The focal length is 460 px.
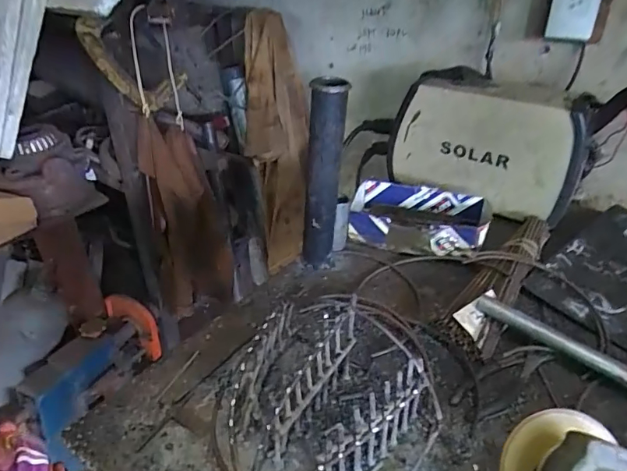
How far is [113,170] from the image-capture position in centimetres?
123.2

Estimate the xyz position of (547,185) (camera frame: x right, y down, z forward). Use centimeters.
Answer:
(40.5, -8.7, 80.1)

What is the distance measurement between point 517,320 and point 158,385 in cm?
46.2

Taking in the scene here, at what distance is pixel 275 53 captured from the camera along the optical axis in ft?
3.783

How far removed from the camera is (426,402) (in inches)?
21.41

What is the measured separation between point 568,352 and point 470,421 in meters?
0.162

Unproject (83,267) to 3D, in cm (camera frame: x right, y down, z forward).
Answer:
(-61.0, 8.6, 122.5)

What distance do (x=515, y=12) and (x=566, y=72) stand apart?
0.148m

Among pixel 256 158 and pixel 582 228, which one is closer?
pixel 582 228

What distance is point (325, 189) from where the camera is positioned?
67.8 centimetres

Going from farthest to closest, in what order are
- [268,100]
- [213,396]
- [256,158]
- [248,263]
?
[248,263] → [256,158] → [268,100] → [213,396]

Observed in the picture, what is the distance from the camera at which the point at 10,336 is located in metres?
1.132

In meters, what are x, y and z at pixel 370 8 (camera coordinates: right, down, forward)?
(0.127, -0.509, 1.036)

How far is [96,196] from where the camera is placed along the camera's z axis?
3.909ft

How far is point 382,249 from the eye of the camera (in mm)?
817

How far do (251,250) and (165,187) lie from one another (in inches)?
22.02

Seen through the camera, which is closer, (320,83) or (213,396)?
(213,396)

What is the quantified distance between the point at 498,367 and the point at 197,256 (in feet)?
2.783

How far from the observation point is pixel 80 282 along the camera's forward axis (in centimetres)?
124.2

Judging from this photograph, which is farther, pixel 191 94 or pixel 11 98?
pixel 191 94

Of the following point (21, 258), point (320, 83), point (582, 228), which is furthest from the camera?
point (21, 258)

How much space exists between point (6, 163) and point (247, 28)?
0.639 meters

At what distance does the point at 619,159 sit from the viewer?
35.51 inches
